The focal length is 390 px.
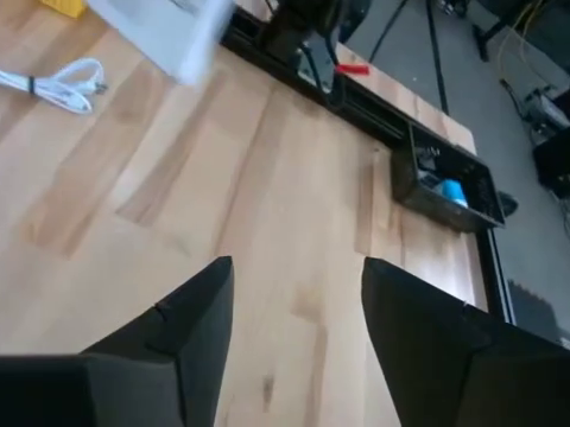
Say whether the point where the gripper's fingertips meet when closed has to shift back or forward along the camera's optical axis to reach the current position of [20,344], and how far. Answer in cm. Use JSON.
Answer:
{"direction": "forward", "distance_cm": 11.9}

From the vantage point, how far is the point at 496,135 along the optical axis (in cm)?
307.7

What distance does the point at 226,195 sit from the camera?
365 mm

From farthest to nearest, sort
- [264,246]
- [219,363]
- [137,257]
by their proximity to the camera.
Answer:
[264,246]
[137,257]
[219,363]

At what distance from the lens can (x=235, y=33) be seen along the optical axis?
47.2cm

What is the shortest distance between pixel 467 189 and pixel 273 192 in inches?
12.32

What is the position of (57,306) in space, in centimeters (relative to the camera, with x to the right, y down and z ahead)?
(-15.1, 6.2, 24.9)

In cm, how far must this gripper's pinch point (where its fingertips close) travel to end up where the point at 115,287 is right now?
21.1

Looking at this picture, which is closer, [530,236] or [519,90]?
[530,236]

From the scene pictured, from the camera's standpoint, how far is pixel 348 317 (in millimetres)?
369

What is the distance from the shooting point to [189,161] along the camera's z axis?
0.363 m

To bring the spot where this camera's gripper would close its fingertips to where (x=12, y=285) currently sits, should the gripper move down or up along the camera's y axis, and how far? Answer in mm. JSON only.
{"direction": "down", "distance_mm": 29}

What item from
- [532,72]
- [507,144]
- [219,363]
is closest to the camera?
[219,363]

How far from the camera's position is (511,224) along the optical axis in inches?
97.48

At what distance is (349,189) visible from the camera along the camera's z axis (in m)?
0.466

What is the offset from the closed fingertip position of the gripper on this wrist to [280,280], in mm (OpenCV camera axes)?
(-10, 42, 240)

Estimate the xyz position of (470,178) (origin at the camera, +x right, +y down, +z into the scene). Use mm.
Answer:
(264, -50, 560)

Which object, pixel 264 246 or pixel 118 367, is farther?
pixel 264 246

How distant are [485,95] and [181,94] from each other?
3.634 m

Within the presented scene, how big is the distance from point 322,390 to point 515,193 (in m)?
2.880

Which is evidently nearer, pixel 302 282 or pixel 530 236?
pixel 302 282

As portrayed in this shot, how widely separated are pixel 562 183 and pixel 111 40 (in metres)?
3.461

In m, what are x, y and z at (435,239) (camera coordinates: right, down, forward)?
(0.191, 0.033, 0.502)

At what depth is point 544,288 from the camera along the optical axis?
7.520ft

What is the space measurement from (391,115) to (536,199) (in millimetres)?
2812

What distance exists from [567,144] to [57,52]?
11.794 feet

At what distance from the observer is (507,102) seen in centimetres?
358.9
